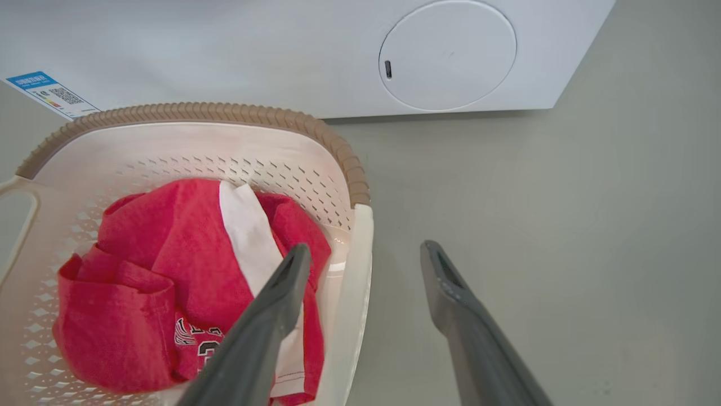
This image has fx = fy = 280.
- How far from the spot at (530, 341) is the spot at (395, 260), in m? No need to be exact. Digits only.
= 0.12
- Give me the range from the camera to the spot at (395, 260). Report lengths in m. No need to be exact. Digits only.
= 0.25
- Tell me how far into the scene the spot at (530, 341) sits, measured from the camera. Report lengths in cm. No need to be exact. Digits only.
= 21
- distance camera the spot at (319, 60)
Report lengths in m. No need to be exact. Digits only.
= 0.19
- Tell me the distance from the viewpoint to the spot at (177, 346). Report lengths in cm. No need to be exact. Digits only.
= 20
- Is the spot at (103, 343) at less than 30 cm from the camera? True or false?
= true
